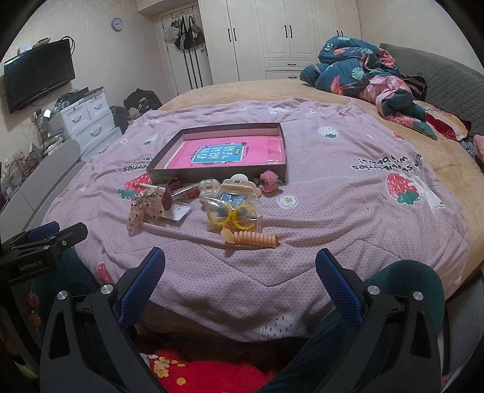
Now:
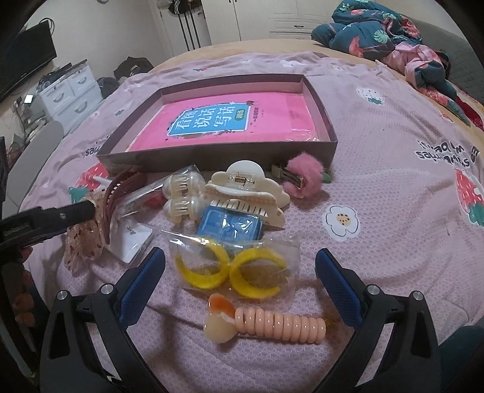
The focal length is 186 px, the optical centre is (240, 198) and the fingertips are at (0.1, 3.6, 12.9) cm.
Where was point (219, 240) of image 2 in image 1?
[228, 202]
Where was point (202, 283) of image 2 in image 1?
[219, 222]
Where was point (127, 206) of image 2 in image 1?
[176, 195]
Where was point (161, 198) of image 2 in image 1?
[195, 192]
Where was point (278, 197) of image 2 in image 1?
[254, 189]
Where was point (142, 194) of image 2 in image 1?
[184, 189]
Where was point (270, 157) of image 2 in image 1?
[252, 174]
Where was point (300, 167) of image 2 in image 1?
[265, 176]
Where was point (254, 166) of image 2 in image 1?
[243, 176]
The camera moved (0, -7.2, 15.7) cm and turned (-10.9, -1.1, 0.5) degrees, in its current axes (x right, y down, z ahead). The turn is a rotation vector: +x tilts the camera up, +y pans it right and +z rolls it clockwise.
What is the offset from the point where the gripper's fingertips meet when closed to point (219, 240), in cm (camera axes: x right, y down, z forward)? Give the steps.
Same point in image 1: (228, 202)
Lens distortion: small
Corrected for the turn = (228, 202) rotated by (10.9, 1.1, -0.5) degrees = (231, 166)
Disparity in y = 166 - 240 = -74 px
Pixels from centre = 166 - 198 = -32 px
Depth = (focal length * move down - pixels from centre * move ahead) / disparity = (186 * (-7.2) - (-32) * 15.7) / (-74) = (-1339.2 - (-502.4)) / (-74) = -836.8 / (-74) = 11.3 cm
Right of the camera = (x - centre x) * depth / focal length = (219 - 240) * 11.3 / 186 = -1.3 cm
Down from the camera = (y - centre y) * depth / focal length = (240 - 198) * 11.3 / 186 = 2.6 cm
From the fingertips = (right, down, depth) - fingertips = (-1.3, 2.6, 11.3) - (0.1, 3.6, 12.9) = (-1.4, -1.0, -1.6) cm
Between the fingers? maybe
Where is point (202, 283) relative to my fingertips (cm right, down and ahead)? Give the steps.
Same point in image 1: (219, 222)
Lens distortion: too large to triangulate
Depth by eye ≈ 11.1 cm
Right of the camera ≈ -2.5 cm
Down from the camera ≈ 5.6 cm
From the fingertips = (right, down, depth) - fingertips = (-2.5, 5.6, 11.1) - (0.1, 3.6, 12.9) = (-2.6, 2.0, -1.8) cm
Between the fingers? maybe
